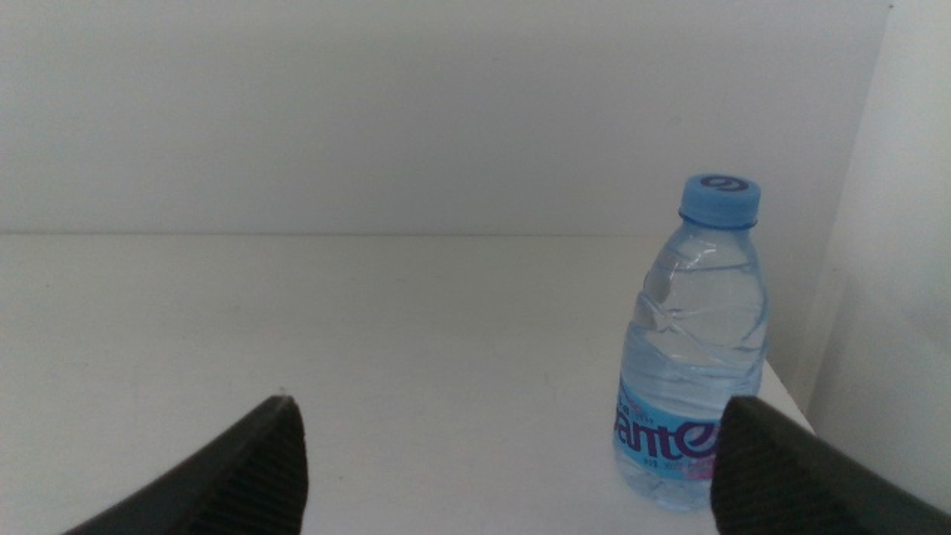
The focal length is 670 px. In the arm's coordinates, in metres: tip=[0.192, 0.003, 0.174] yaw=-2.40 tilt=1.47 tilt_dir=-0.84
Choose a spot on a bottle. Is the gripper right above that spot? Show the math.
Bottle: pixel (694, 341)
Where the gripper would land: below the picture
Offset right in the picture ≈ 0.092 m
Offset up in the picture ≈ 0.158 m
Picture right, in the arm's axes = (cos(yaw), sin(yaw)) = (cos(-2.40), sin(-2.40)) = (-0.737, -0.675)
Picture up, in the arm's axes = (-sin(yaw), cos(yaw)) = (0.675, -0.737)
Move = offset right × picture right + offset up × picture up = 0.092 × (-0.737, -0.675) + 0.158 × (0.675, -0.737) = (0.039, -0.179) m
Target = tip + move = (0.192, 0.003) + (0.039, -0.179) = (0.231, -0.176) m
Length of the move = √(0.039² + (-0.179)²) = 0.183 m
Lined up (within 0.02 m)? 0.183 ≥ 0.02, so no
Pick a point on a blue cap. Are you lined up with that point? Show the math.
Blue cap: pixel (721, 198)
Where the gripper would land: below the picture
Offset right in the picture ≈ 0.093 m
Offset up in the picture ≈ 0.165 m
Picture right, in the arm's axes = (cos(yaw), sin(yaw)) = (cos(-2.40), sin(-2.40)) = (-0.737, -0.675)
Picture up, in the arm's axes = (-sin(yaw), cos(yaw)) = (0.675, -0.737)
Move = offset right × picture right + offset up × picture up = 0.093 × (-0.737, -0.675) + 0.165 × (0.675, -0.737) = (0.043, -0.184) m
Target = tip + move = (0.192, 0.003) + (0.043, -0.184) = (0.235, -0.181) m
Length of the move = √(0.043² + (-0.184)²) = 0.189 m
Lined up (within 0.02 m)? 0.189 ≥ 0.02, so no
